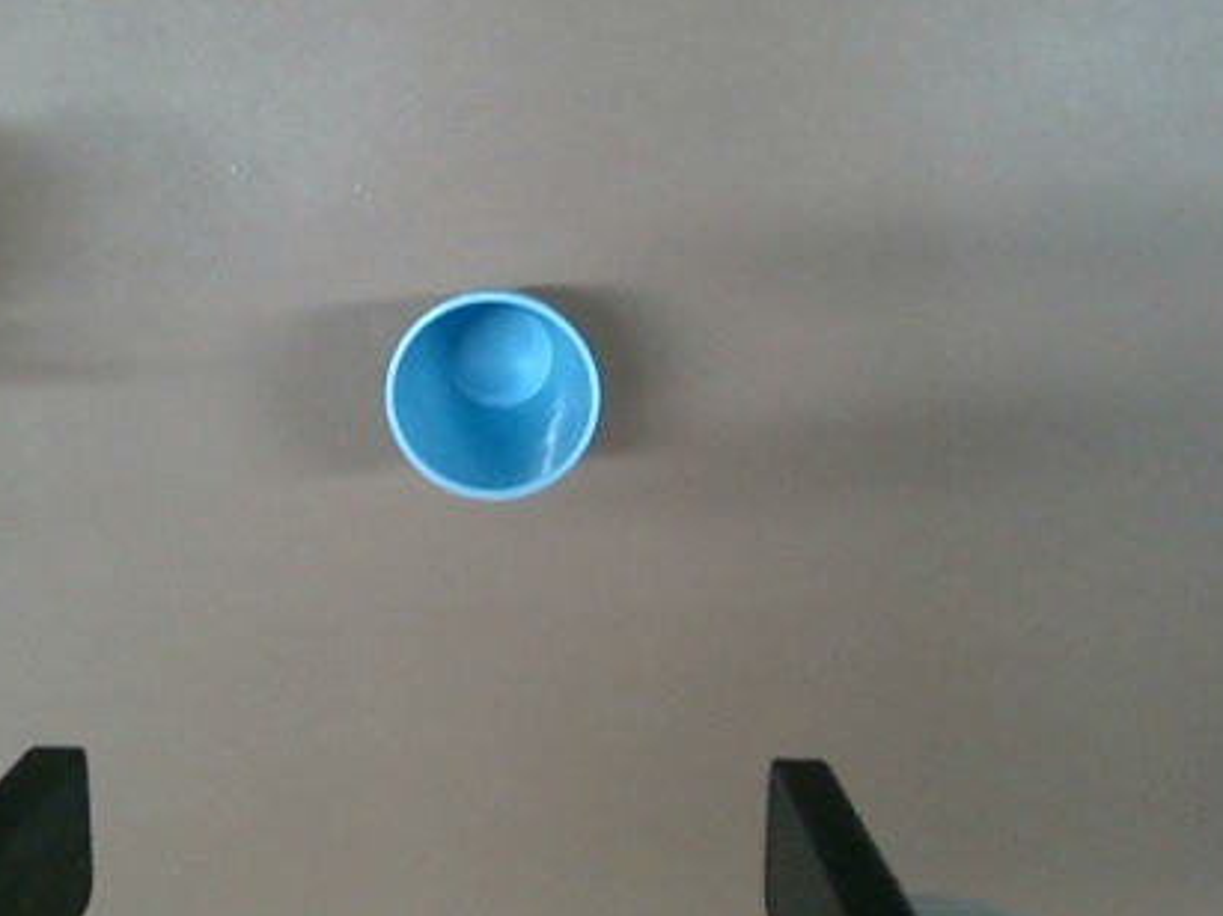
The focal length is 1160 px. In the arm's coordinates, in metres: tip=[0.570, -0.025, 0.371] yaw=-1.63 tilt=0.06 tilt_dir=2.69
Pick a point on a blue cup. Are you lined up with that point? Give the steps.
Blue cup: pixel (489, 376)
Spot straight below the gripper: (498, 412)
Error right in the picture ≈ -0.004 m
Error up in the picture ≈ 0.015 m
Picture right, in the arm's axes = (cos(yaw), sin(yaw)) = (cos(-1.63), sin(-1.63)) = (-0.059, -0.998)
Picture up, in the arm's axes = (-sin(yaw), cos(yaw)) = (0.998, -0.059)
Move = error right · picture right + error up · picture up = -0.004 · (-0.059, -0.998) + 0.015 · (0.998, -0.059) = (0.015, 0.003) m
Target = tip + move = (0.570, -0.025) + (0.015, 0.003) = (0.585, -0.022) m
Length of the move = √(0.015² + 0.003²) = 0.015 m
Lined up (within 0.02 m)? 0.015 < 0.02, so yes
